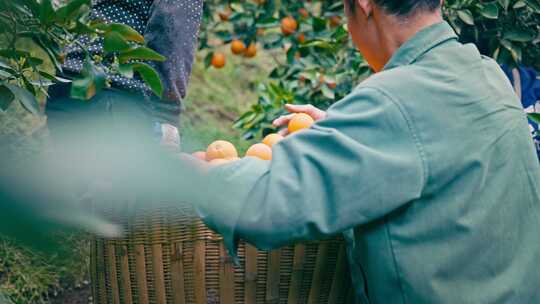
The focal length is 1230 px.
Prompt: Between the point at (185, 255) and the jacket collar at pixel (421, 44), how far is it?
Response: 0.62m

Prompt: So how far away from us is the jacket collar in this picture?
Response: 2.30m

Prompt: does the camera sit more than 3m from the point at (185, 255)
(Y/N)
Response: N

Prompt: How far into the scene is the point at (399, 35), counting from the camera?
Response: 2.33m

